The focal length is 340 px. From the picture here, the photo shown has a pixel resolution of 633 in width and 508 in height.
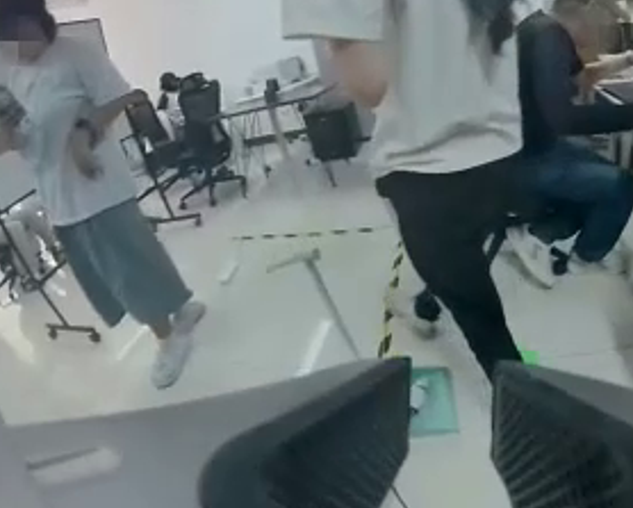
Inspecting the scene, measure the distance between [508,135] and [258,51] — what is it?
404.4cm

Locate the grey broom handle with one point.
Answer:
(317, 285)

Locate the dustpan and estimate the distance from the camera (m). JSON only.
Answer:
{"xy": [431, 402], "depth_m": 1.063}

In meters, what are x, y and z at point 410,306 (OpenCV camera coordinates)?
(0.394, 0.235, 1.462)

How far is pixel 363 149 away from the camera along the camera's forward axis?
337.1 cm

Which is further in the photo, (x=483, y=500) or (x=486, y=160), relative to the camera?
(x=483, y=500)

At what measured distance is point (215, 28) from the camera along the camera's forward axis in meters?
3.797

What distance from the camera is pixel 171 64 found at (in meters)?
4.242

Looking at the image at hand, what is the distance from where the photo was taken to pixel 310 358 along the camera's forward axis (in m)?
1.454

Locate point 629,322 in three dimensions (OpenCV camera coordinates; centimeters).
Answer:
(109.5, 30.6, 90.4)

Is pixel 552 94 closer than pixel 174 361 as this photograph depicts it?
Yes

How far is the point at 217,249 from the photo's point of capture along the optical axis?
254.8 cm

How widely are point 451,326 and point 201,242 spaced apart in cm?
203.5

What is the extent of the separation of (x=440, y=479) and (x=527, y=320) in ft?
2.184

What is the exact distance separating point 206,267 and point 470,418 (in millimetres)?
1885

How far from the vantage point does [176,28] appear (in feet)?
13.002

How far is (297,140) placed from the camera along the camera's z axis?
4278mm

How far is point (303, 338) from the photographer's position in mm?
1568

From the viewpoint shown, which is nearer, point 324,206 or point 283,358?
point 283,358
